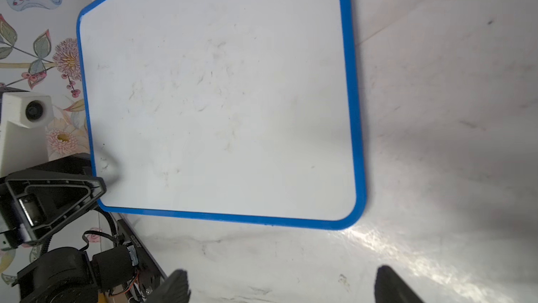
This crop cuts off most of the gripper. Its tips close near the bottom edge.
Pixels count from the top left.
remaining fingertip advance to the whiteboard located at column 217, row 42? (in m)
0.187 meters.

What left-right shift would put the TCP in line with the whiteboard located at column 217, row 42? (in m)
Left by 0.060 meters.

How much do I need to move up or down, in my own frame, to center the gripper on the whiteboard located at column 217, row 42? (in m)
Up by 0.073 meters.

